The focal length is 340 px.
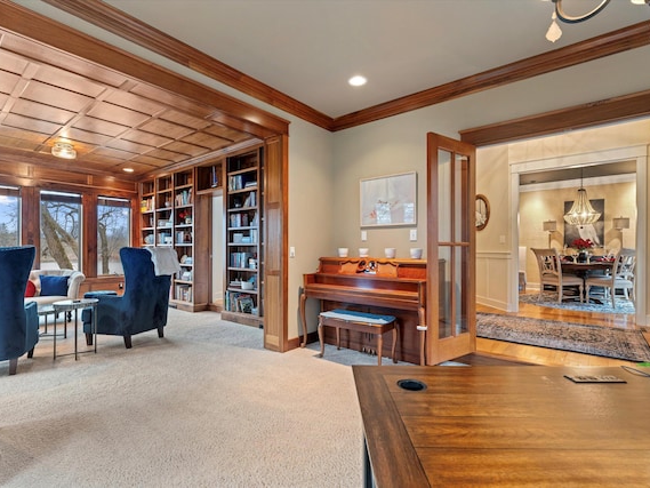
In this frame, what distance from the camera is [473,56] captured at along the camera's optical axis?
9.69ft

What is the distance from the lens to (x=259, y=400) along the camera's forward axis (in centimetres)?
256

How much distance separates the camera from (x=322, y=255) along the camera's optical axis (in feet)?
14.2

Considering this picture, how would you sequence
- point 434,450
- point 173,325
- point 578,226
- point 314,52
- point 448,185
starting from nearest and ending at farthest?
1. point 434,450
2. point 314,52
3. point 448,185
4. point 173,325
5. point 578,226

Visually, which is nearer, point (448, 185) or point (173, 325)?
point (448, 185)

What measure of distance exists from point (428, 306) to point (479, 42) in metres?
2.23

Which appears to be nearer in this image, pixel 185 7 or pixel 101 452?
pixel 101 452

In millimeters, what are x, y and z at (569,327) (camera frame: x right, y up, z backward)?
(3231, -1100, -4519)

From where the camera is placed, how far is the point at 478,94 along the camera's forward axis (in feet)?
11.0

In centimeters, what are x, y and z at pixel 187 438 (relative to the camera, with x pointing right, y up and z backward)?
(-82, -116, -204)

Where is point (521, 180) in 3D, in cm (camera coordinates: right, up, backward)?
(467, 153, -813)

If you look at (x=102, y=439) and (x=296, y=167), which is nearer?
(x=102, y=439)

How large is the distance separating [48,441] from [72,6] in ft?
8.91

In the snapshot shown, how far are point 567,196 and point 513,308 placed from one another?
191 inches

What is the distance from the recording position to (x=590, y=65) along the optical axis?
2793 millimetres

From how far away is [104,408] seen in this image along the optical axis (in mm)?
2427

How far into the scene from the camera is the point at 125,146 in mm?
5215

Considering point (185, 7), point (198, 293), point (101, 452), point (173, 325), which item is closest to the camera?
point (101, 452)

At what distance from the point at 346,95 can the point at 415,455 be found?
11.9 feet

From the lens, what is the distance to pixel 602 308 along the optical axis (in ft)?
19.5

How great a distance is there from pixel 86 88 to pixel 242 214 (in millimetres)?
2688

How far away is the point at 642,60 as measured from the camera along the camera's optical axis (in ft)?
8.54

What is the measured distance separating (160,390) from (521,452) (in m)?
2.77
